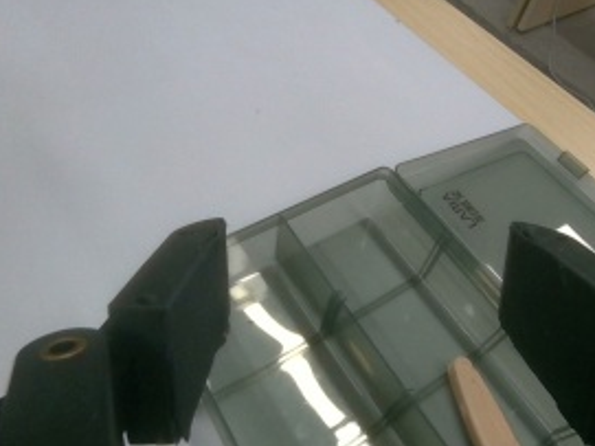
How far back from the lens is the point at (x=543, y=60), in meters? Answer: That's 1.458 meters.
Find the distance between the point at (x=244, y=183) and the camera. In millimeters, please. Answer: Approximately 282 millimeters.
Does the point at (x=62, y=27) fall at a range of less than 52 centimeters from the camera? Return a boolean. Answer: True
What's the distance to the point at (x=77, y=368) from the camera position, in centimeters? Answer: Close to 6.2 centimeters.
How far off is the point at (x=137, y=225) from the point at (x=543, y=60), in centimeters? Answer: Roughly 156.4 centimeters in a straight line.
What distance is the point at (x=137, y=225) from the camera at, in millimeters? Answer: 258 millimeters or so.
